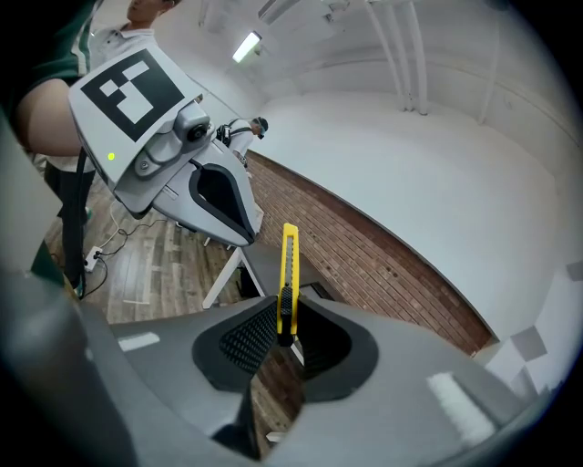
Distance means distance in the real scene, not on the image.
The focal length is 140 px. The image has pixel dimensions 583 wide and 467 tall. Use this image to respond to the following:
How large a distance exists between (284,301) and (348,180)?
4.551ft

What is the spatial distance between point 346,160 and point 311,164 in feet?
1.464

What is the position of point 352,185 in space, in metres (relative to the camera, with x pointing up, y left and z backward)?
(0.419, -0.599, -1.203)

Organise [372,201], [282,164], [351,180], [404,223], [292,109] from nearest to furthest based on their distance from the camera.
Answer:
[404,223], [372,201], [351,180], [282,164], [292,109]

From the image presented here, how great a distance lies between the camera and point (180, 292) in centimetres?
95.2

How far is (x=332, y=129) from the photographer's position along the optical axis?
4.951 feet

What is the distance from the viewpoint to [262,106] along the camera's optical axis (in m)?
3.178

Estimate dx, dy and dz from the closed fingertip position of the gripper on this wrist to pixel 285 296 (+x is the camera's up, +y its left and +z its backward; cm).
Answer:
(-0.3, -0.4, -0.3)

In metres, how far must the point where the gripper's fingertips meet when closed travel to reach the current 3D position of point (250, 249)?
0.763

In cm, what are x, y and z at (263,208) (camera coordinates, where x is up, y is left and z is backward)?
(33.7, 40.0, -211.3)

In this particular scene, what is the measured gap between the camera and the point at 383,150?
1.064 m

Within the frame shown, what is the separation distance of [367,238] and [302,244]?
67.9cm

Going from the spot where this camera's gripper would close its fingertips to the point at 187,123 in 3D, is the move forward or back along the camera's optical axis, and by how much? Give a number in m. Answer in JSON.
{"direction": "back", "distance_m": 0.037}

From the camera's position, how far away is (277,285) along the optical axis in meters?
0.696

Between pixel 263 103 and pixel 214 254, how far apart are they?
14.011 feet

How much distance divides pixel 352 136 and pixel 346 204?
809 mm

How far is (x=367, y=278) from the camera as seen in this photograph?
3.459ft

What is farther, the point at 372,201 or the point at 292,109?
the point at 292,109

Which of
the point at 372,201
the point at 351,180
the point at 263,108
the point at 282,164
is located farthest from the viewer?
the point at 263,108

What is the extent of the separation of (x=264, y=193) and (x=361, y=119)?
1.733 m

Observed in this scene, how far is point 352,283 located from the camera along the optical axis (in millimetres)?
1114

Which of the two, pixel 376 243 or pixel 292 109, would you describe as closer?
pixel 376 243

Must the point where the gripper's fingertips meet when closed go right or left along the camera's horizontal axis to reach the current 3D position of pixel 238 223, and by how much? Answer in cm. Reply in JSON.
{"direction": "left", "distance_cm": 4.9}

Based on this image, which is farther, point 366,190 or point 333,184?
point 333,184

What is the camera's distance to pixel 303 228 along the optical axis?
1.581m

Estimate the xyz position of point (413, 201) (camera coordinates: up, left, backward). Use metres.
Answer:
(0.226, -0.968, -0.857)

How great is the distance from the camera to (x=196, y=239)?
1.618 m
